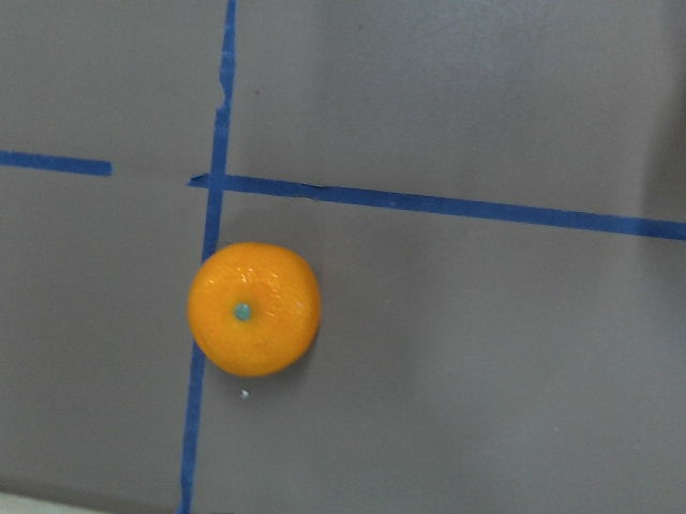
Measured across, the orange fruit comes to 3 in.
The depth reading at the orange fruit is 10 in.
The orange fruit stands 2 in high.
